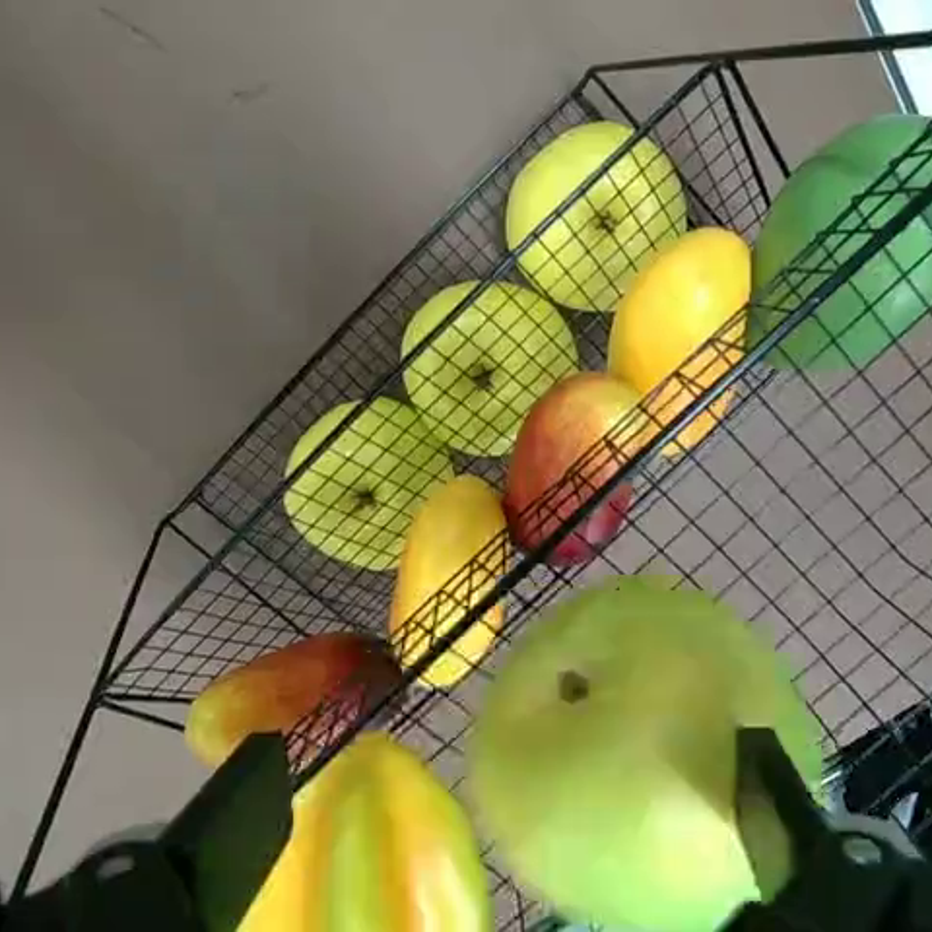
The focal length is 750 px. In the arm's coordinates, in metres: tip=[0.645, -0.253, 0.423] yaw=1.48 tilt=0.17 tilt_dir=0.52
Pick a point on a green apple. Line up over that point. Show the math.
Green apple: pixel (585, 261)
Where the gripper would land: (513, 667)
Gap right in the image ~ 0.054 m
Gap up in the image ~ 0.097 m
Image right, in the arm's axes = (cos(yaw), sin(yaw)) = (cos(1.48), sin(1.48)) = (0.091, 0.996)
Image up, in the arm's axes = (-sin(yaw), cos(yaw)) = (-0.996, 0.091)
Move = gap right * image right + gap up * image up = 0.054 * (0.091, 0.996) + 0.097 * (-0.996, 0.091) = (-0.092, 0.063) m
New position = tip + move = (0.645, -0.253) + (-0.092, 0.063) = (0.553, -0.190) m
Length of the move = sqrt((-0.092)**2 + 0.063**2) = 0.112 m
Already lined up (within 0.02 m)? 0.112 >= 0.02, so no
